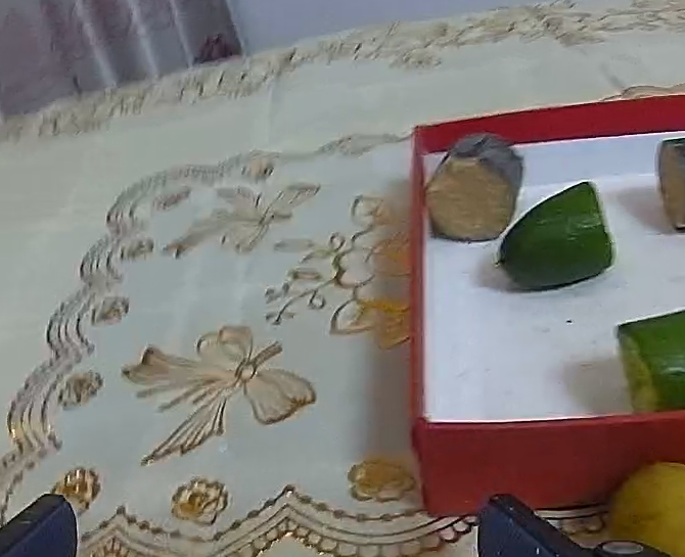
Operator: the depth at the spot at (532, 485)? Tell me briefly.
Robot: 6.9 in, roughly.
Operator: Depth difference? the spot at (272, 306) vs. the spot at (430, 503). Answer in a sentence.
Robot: My estimate is 4.0 in.
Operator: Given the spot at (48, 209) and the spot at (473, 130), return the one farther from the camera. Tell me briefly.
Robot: Probably the spot at (48, 209).
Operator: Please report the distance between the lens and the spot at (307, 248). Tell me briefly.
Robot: Approximately 12.6 in.
